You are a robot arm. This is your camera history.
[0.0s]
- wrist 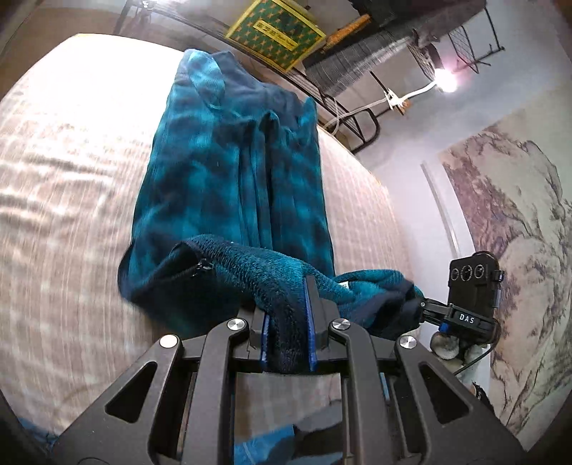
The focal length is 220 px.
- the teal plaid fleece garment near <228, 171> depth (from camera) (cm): 25.4
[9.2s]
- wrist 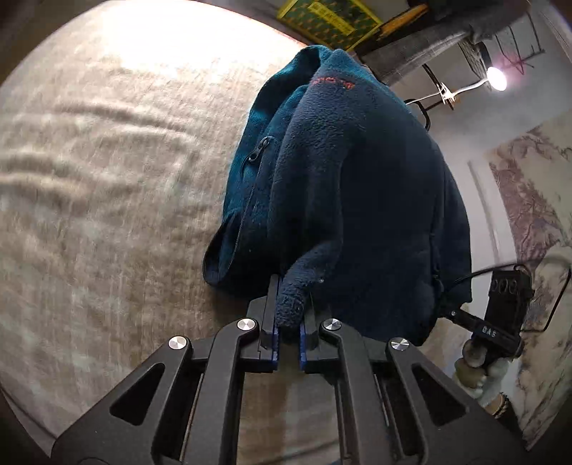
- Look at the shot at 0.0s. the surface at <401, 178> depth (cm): 134.7
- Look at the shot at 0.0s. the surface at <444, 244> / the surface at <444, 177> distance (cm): 41.2
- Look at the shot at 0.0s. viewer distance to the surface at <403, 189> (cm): 132.3
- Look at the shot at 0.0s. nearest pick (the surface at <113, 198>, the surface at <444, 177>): surface at <113, 198>
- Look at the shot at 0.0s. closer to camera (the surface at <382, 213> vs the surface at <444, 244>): surface at <382, 213>
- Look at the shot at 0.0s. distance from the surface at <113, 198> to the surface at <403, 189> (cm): 150.5
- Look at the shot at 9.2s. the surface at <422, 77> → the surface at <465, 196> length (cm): 87.5
